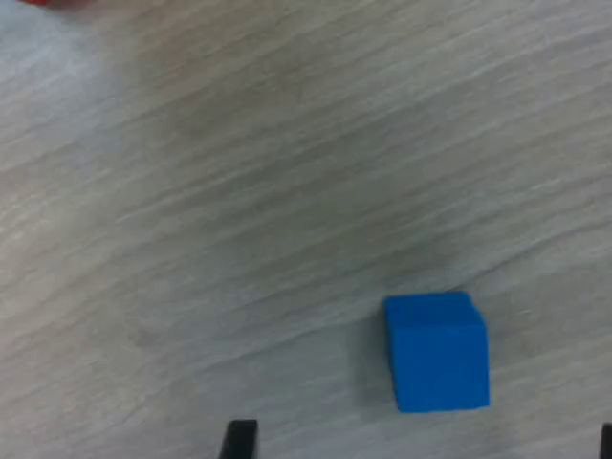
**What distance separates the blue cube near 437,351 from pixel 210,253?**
Approx. 7.4 cm.

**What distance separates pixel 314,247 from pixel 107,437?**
Approx. 9.7 cm.

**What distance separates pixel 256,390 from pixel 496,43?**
Approx. 12.8 cm.

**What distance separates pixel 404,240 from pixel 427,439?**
Approx. 6.8 cm.

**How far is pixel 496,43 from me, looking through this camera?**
Approx. 16.3 cm.

